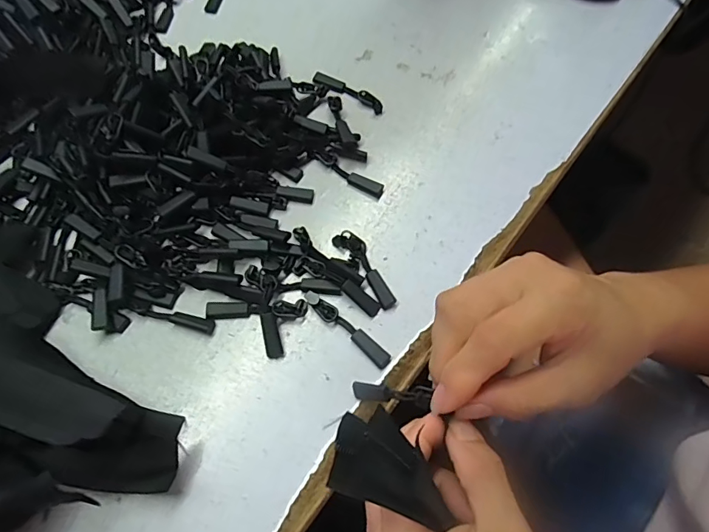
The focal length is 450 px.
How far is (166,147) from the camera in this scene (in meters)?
0.295

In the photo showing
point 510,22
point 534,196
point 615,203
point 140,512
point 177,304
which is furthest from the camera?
point 615,203

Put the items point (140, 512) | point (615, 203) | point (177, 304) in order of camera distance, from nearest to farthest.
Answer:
point (140, 512) < point (177, 304) < point (615, 203)

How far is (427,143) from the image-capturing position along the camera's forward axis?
31.3 centimetres

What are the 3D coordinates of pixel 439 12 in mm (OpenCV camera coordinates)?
(68, -202, 360)

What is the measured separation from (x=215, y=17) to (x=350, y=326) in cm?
27.8

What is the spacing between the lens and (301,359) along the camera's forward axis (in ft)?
0.832

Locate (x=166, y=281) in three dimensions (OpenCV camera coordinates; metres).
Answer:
(-0.109, 0.009, 0.265)

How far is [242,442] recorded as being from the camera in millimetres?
236

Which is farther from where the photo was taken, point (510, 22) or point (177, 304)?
point (510, 22)

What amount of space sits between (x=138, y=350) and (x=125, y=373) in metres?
0.014

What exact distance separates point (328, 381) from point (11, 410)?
0.143 metres

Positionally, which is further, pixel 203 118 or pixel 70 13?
pixel 70 13

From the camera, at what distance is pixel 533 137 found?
0.315 m

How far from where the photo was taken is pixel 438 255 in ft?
0.912

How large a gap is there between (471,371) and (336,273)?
0.105 m

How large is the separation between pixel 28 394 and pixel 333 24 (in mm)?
316

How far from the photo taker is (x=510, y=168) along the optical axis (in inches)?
12.01

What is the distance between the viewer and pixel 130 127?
0.926 ft

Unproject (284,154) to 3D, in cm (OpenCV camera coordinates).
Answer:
(-4.5, -7.1, 29.0)

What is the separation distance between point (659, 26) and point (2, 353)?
19.35 inches

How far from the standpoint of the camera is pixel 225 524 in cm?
22.1

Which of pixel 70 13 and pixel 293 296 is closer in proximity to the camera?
pixel 293 296
